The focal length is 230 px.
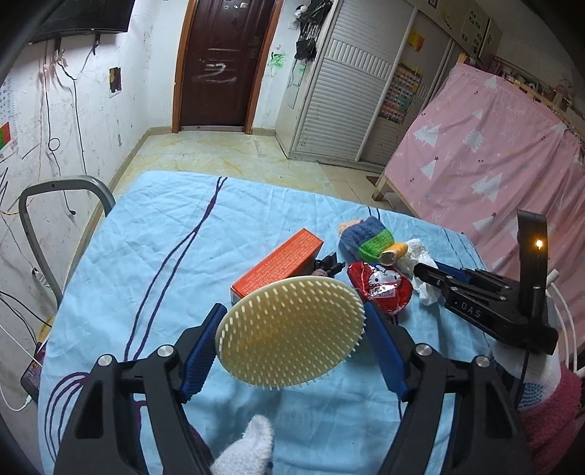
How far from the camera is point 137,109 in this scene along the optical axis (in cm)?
137.5

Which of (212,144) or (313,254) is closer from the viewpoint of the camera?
(313,254)

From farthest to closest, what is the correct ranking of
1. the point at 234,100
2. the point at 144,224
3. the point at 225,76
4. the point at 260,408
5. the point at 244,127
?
the point at 244,127
the point at 234,100
the point at 225,76
the point at 144,224
the point at 260,408

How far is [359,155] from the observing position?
2133 mm

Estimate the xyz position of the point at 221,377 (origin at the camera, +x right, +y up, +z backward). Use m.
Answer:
(-0.047, -0.084, -0.123)

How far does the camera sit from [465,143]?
1.045 meters

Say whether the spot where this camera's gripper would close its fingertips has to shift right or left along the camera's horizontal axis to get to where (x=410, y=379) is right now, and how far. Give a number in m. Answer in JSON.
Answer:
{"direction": "right", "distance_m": 0.040}

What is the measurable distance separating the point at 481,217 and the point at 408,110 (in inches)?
60.08

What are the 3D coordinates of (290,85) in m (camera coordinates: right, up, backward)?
(-0.031, 1.594, -1.770)

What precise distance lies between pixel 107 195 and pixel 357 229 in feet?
1.193

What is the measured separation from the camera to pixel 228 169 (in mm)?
1651

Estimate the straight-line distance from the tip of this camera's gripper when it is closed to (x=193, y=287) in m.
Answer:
0.084

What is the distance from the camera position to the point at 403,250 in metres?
0.208

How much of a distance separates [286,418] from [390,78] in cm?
235.3

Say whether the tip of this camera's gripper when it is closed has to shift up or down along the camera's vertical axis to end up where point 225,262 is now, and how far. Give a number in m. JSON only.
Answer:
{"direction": "up", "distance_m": 0.023}

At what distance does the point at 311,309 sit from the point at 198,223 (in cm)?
15.6

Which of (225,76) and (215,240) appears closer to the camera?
(215,240)

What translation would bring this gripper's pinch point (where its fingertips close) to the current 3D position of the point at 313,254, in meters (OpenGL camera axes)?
(0.017, 0.030, -0.060)

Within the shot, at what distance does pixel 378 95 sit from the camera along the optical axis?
162.7cm

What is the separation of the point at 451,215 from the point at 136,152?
102.10 inches

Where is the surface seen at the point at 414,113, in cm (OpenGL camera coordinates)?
(131.9, 147.3, -185.8)

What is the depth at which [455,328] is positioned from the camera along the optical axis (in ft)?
0.651

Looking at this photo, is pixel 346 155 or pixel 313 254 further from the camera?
pixel 346 155

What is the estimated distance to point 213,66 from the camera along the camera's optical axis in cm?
159.4

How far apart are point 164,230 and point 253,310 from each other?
150 mm

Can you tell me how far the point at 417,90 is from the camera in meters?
1.637

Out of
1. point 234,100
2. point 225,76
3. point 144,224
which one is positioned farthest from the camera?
point 234,100
